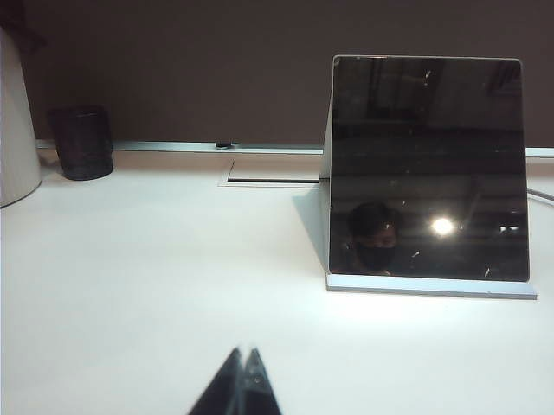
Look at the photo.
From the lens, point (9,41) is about 46.8 cm away.
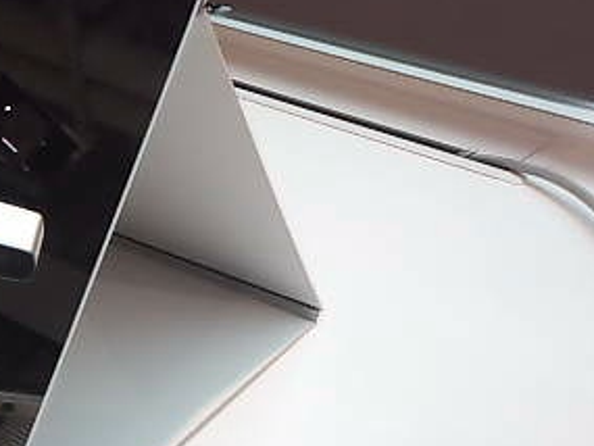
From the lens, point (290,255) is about 42.5 cm away.
